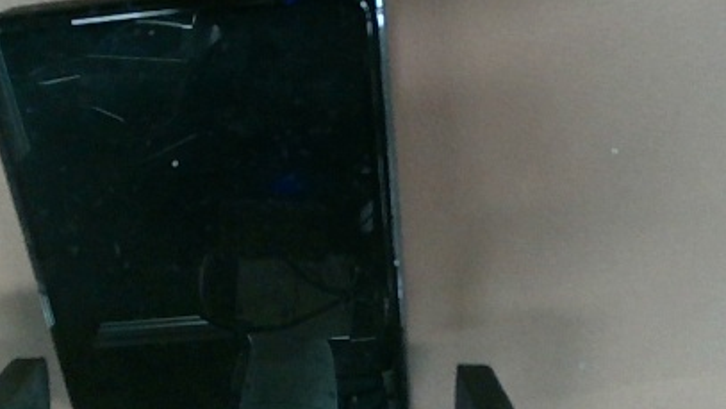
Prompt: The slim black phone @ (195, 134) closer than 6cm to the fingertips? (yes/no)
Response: no

